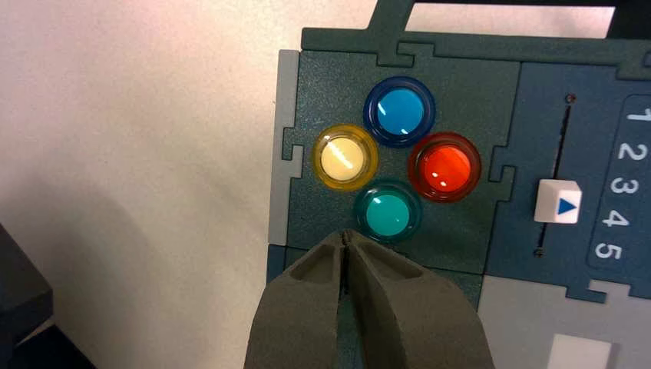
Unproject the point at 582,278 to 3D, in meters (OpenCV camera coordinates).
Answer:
(0.120, 0.045, 0.150)

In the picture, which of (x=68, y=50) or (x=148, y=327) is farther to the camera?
(x=148, y=327)

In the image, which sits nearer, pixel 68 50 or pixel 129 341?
pixel 68 50

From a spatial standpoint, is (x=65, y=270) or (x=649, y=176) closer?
(x=649, y=176)

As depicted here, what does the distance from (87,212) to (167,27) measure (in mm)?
180

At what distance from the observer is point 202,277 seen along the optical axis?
0.285 meters

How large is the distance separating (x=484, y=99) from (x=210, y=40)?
0.205m

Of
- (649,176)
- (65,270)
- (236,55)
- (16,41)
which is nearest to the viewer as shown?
(649,176)

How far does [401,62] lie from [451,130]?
0.039 metres

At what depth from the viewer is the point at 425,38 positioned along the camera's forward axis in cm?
14.6

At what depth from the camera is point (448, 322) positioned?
0.071m

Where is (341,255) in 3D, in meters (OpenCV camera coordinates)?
(0.006, 0.024, 0.109)

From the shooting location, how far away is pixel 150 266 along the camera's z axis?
292 millimetres

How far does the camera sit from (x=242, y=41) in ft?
0.811

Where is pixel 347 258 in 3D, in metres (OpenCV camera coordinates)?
(0.009, 0.028, 0.122)

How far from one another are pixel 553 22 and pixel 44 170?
1.393ft

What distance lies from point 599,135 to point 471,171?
0.181 ft

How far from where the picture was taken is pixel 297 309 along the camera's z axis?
0.073 metres

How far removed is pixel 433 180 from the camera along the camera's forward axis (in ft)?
0.486

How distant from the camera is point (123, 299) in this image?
303mm

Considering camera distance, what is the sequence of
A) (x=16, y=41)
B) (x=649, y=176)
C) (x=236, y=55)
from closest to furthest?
1. (x=649, y=176)
2. (x=236, y=55)
3. (x=16, y=41)

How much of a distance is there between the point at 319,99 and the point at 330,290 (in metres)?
0.101

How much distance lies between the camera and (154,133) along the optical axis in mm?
271
